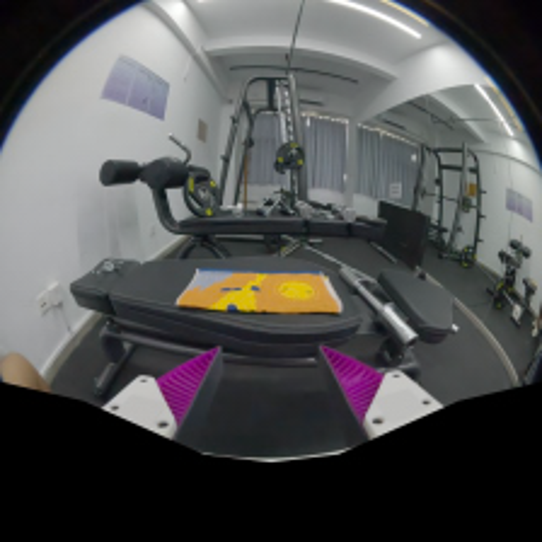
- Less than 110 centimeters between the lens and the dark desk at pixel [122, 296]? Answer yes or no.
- yes
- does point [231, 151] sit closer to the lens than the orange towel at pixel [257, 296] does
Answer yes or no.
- no
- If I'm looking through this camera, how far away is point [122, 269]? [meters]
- 0.603 meters
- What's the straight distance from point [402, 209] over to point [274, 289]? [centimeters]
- 272.5 centimeters
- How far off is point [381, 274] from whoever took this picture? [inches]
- 26.7 inches
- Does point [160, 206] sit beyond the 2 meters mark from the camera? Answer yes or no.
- no
